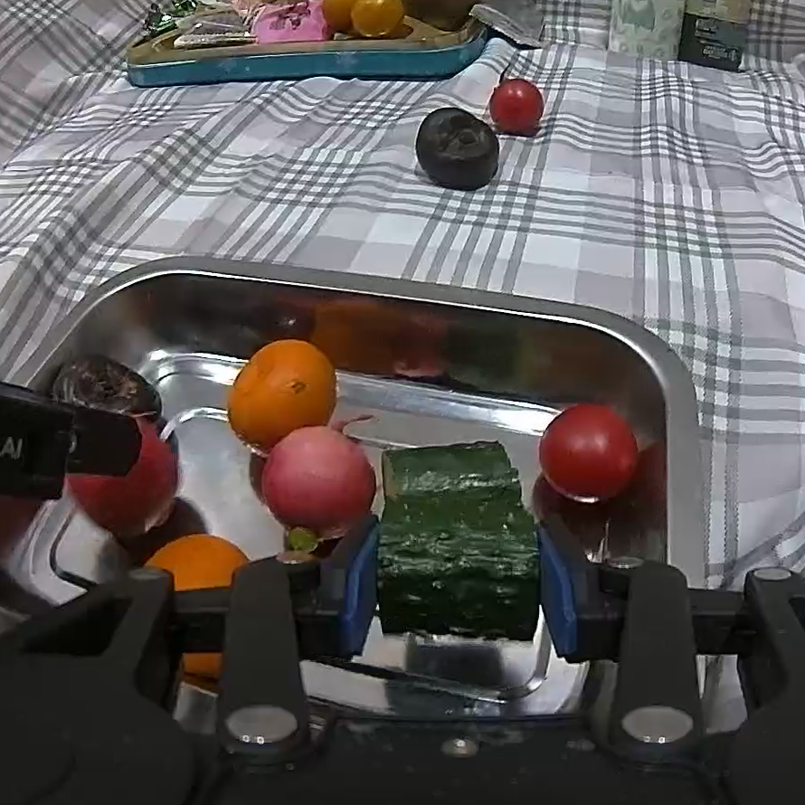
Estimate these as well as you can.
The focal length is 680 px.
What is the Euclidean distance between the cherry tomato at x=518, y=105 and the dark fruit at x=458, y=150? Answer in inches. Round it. 3
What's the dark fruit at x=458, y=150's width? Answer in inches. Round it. 2
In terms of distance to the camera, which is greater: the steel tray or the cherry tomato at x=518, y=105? cherry tomato
